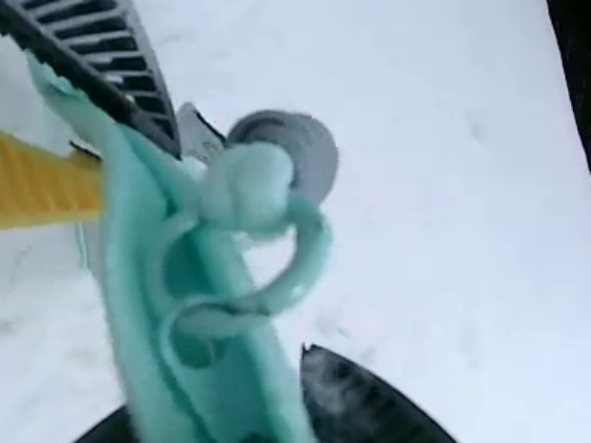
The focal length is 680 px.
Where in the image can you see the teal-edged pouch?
(183, 285)

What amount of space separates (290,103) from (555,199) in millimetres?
215

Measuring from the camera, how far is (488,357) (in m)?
0.413

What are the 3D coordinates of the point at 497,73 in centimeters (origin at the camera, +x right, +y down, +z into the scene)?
(13.2, -9.6, 45.4)

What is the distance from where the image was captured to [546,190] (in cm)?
46.4

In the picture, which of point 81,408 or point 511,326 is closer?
point 81,408

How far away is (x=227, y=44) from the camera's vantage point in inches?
13.55

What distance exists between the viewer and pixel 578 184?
48.3cm

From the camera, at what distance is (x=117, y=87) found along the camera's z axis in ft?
0.421

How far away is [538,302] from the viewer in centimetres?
44.5

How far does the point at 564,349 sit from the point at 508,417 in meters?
0.070

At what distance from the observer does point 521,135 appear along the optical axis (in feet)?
1.506

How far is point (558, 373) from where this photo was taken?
17.56 inches

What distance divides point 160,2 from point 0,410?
0.193 meters

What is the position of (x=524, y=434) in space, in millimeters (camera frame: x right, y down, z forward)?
(145, 134, 423)

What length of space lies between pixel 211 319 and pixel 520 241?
37.9 centimetres

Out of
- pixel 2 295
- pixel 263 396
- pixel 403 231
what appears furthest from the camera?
pixel 403 231

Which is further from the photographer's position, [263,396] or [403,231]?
[403,231]
